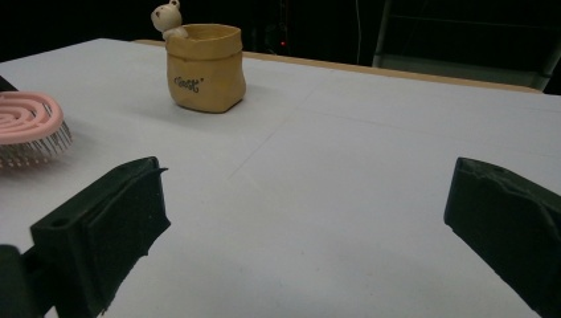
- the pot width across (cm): 7.8
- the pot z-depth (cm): 27.9
